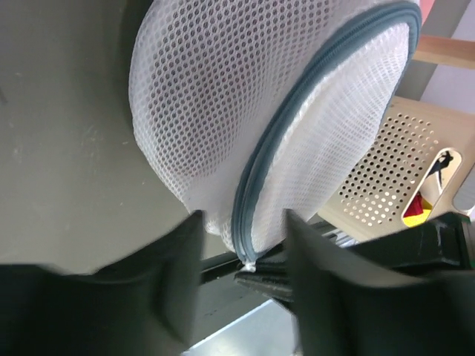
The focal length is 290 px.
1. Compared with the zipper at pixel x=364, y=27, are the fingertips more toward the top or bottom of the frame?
Bottom.
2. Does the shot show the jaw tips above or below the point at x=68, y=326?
Above.
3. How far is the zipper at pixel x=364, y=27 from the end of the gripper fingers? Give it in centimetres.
10.5 centimeters.
